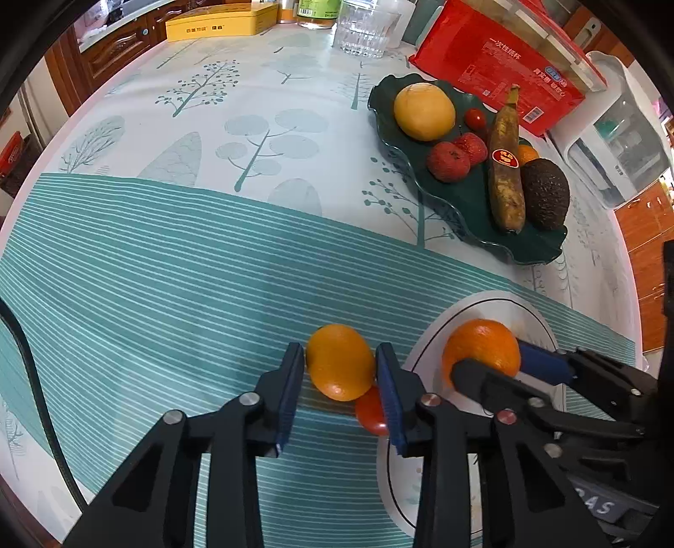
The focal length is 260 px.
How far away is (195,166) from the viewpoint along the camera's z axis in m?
0.153

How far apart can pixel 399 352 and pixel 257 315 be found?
83 mm

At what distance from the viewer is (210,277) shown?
13.4 cm

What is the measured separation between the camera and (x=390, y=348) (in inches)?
4.43

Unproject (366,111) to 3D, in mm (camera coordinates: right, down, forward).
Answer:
(30, -167, 207)

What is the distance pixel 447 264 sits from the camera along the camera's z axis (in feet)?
0.556

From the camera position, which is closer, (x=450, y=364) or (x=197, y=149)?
(x=450, y=364)

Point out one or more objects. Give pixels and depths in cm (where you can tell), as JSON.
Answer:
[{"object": "kumquat", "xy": [339, 368], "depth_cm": 10.8}, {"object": "red package", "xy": [497, 63]}]

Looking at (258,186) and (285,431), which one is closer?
(285,431)

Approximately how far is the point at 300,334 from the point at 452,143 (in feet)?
0.639

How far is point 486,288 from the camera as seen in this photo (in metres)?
0.171

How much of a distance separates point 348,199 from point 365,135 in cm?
7.6

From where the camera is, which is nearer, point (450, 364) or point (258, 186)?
point (450, 364)

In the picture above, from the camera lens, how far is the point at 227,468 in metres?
0.048

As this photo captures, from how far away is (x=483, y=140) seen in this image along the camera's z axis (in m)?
0.219

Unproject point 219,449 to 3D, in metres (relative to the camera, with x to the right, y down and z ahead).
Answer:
(-0.031, 0.044, 0.054)

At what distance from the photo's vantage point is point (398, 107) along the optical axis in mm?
170
